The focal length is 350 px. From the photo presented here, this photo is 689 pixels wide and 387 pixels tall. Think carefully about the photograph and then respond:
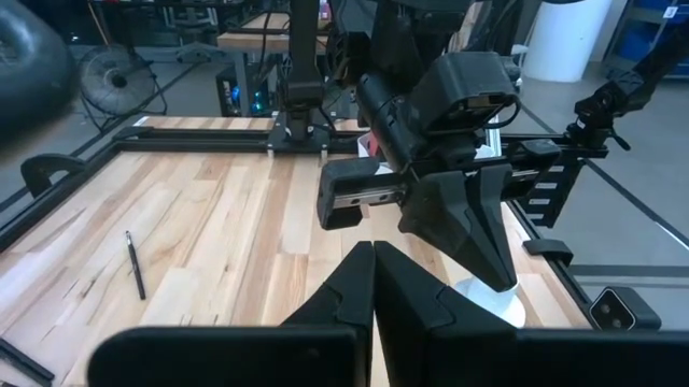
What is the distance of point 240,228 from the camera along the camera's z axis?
0.51 meters

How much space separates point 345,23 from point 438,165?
177 mm

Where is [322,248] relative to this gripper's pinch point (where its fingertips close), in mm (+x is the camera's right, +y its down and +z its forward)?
(-43, 52, 369)

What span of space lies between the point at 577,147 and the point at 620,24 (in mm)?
4676

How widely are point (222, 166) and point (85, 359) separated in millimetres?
394

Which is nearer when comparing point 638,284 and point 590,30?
point 638,284

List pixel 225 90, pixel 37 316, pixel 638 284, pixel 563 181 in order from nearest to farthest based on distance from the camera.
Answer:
pixel 37 316, pixel 563 181, pixel 638 284, pixel 225 90

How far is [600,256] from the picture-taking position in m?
1.73

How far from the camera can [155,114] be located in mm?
3055

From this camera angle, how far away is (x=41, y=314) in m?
0.38

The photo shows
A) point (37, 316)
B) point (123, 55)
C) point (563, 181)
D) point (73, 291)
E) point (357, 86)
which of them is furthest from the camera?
point (123, 55)

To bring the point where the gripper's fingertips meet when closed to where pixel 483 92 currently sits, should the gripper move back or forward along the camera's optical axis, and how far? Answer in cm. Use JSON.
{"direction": "forward", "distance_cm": 10.5}

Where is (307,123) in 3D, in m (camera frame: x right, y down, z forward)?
(-0.078, -0.147, 0.694)

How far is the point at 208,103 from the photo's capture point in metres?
3.31

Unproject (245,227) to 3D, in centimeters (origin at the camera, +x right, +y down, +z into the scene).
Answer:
(-14.8, 4.5, 51.3)

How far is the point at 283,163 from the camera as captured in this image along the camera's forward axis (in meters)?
0.68

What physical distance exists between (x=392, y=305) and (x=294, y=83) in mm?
589

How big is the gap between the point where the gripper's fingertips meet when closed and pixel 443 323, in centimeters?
5.1

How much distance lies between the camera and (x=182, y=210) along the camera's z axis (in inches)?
21.44

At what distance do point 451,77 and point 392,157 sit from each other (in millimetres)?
75

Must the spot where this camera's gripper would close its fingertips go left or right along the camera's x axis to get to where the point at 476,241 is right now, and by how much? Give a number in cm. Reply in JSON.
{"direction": "right", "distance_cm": 7.7}

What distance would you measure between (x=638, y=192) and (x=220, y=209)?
2.69 meters

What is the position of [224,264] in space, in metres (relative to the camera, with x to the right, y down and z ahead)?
(-0.157, 0.088, 0.448)

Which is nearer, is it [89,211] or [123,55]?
[89,211]

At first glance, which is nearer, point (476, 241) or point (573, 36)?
point (476, 241)

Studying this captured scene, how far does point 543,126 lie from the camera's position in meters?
3.08

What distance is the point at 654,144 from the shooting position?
2.86m
